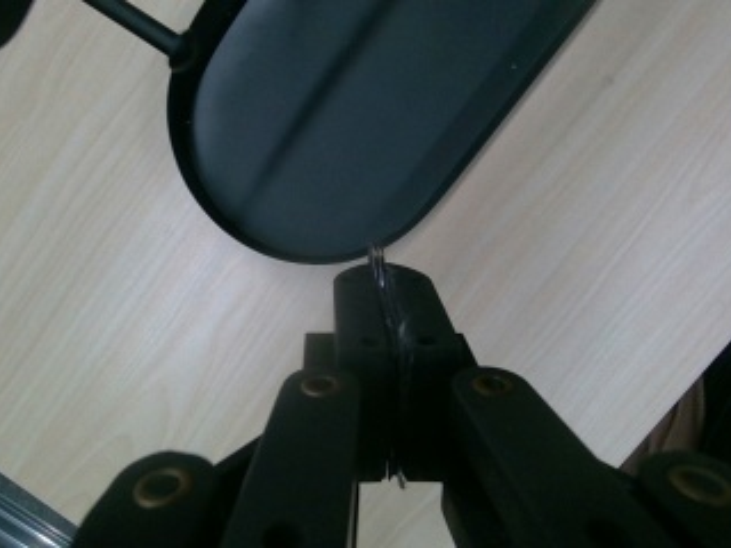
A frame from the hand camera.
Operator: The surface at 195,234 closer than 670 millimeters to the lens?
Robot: Yep.
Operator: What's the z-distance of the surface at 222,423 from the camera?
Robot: 298 millimeters.
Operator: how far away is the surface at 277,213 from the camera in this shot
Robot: 280 millimeters.
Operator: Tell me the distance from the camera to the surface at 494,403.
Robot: 70 millimeters.
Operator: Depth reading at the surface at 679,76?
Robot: 280 millimeters.
